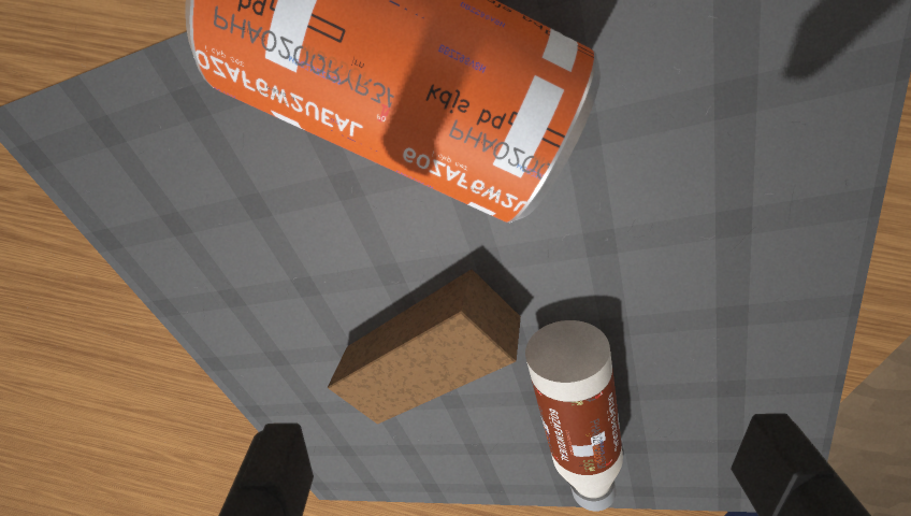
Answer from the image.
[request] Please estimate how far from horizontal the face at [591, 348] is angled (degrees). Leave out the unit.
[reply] 90
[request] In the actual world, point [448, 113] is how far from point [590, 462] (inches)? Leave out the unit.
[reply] 8.8
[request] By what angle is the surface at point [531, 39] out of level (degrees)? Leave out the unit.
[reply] 69
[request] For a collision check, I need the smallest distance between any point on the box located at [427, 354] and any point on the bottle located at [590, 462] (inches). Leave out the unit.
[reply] 0.3
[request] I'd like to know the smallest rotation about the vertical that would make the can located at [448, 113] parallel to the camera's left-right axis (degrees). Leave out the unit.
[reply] 22
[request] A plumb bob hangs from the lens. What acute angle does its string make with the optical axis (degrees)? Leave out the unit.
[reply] 38
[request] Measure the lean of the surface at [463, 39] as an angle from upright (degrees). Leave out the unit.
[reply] 42
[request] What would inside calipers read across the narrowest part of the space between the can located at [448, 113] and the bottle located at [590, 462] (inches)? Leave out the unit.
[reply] 3.8
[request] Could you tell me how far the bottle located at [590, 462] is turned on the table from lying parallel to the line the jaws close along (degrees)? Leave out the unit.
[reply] 75
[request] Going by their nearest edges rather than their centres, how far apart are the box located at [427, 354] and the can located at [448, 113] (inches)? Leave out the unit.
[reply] 2.4
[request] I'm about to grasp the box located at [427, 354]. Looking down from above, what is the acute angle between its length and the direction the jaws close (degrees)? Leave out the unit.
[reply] 43
